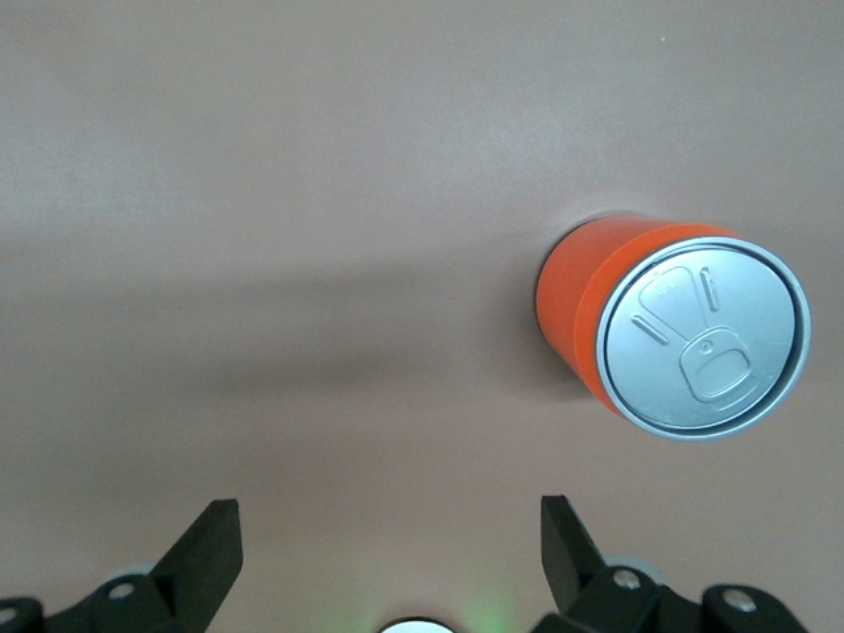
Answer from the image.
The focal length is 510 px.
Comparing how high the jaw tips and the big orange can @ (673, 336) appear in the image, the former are lower.
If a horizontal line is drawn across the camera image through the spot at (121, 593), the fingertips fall above it.
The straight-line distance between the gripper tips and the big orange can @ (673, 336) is 31.0 cm.
